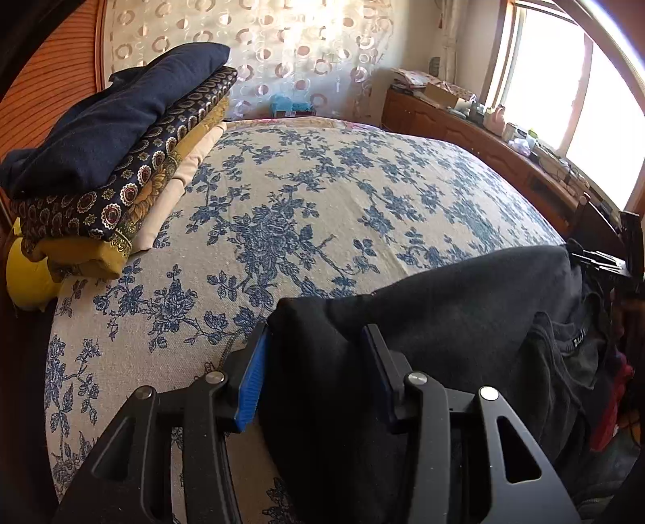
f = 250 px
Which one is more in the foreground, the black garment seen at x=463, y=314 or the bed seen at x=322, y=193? black garment
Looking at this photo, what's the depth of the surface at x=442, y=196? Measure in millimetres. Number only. 253
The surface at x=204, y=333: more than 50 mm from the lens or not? yes
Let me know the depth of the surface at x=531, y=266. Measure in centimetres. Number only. 18.5
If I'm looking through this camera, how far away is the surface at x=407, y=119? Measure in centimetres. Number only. 161.5
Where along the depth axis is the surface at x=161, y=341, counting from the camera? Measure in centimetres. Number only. 10.8
